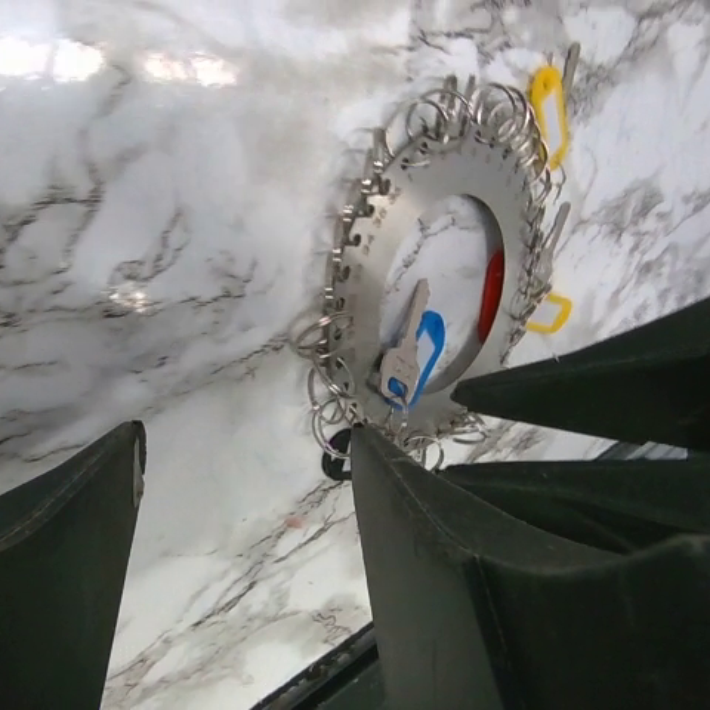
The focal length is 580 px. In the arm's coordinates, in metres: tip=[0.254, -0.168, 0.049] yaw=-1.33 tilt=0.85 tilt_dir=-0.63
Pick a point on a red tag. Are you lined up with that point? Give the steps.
Red tag: at (491, 293)
Where the gripper would land if it went straight down: (168, 391)
Offset right in the image: about 0.177 m
Offset up in the image: about 0.002 m
Image right, in the arm's axes = (cos(yaw), sin(yaw)) = (cos(-1.33), sin(-1.33)) = (0.238, -0.971)
Image up, in the arm's axes = (-sin(yaw), cos(yaw)) = (0.971, 0.238)
Move = offset right * image right + offset up * image up = 0.177 * (0.238, -0.971) + 0.002 * (0.971, 0.238) = (0.044, -0.171) m
Target = tip + move = (0.254, -0.168) + (0.044, -0.171) = (0.298, -0.339) m
Length of the move = sqrt(0.044^2 + (-0.171)^2) = 0.177 m
Lined up (within 0.02 m)? 0.177 >= 0.02, so no
